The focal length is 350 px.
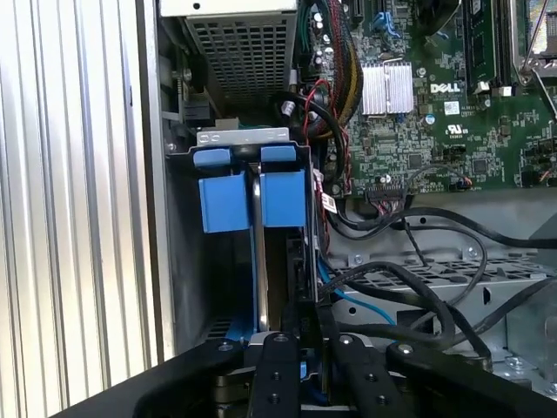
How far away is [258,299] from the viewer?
0.585 ft

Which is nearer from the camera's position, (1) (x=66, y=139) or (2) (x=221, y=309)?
(2) (x=221, y=309)

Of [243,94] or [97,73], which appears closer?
[243,94]

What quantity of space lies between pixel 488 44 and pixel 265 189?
251mm

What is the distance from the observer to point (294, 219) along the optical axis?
0.547ft

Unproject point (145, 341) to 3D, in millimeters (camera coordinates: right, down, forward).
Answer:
(-120, 116, 310)

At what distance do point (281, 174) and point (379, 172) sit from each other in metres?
0.166

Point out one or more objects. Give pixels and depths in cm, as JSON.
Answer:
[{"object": "disk", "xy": [237, 203], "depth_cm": 16.6}]

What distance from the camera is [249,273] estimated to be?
11.88 inches

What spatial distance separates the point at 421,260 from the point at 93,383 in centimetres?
31.5

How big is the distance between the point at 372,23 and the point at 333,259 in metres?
0.213

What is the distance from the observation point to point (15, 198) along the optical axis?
306 mm

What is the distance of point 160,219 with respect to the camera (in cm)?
15.5

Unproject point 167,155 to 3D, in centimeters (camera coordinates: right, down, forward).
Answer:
(-5.1, -2.7, 15.8)

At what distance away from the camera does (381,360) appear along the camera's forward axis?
92 mm

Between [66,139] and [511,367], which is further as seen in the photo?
[66,139]

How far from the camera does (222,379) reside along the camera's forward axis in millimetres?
93

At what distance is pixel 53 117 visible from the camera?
0.308m
